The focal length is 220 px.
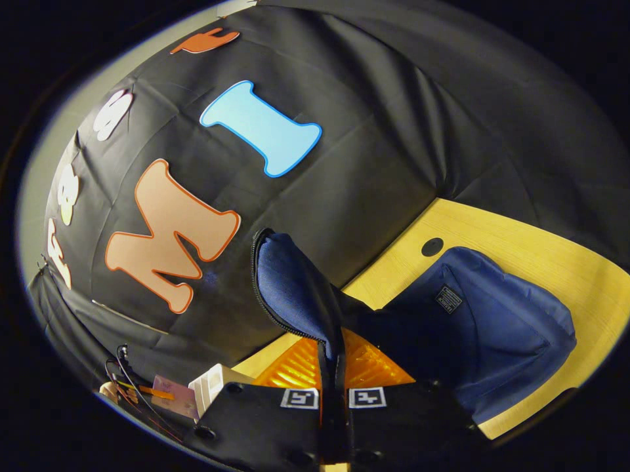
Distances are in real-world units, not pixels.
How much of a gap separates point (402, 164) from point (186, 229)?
57.5 centimetres

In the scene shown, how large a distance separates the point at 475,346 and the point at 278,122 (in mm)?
601

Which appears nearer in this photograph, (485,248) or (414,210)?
(485,248)

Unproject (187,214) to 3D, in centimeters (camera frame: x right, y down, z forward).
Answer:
(-30.6, -5.9, 43.4)

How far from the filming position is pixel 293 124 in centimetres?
42.4

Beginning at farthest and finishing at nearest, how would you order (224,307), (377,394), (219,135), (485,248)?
(224,307)
(219,135)
(485,248)
(377,394)

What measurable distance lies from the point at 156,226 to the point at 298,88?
51.8 centimetres

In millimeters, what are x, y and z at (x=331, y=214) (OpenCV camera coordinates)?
(39, -60, 504)

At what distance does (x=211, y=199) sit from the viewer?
0.442m

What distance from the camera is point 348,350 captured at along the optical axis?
102 mm

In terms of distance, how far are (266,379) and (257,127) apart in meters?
0.510

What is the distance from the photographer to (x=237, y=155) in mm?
431

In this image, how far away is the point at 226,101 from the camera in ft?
1.269

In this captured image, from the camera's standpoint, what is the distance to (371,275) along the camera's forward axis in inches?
21.04

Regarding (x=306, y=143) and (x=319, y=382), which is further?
(x=306, y=143)

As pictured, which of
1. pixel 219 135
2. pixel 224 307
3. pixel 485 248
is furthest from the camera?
pixel 224 307

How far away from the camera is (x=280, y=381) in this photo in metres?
0.073

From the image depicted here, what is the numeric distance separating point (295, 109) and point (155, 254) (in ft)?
1.753

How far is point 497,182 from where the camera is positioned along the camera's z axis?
1.520ft

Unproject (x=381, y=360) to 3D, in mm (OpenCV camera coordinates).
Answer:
(33, 73, 87)

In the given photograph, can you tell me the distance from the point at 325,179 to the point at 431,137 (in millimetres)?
332

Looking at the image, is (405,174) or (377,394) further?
(405,174)

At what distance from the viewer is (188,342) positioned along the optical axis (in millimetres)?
565
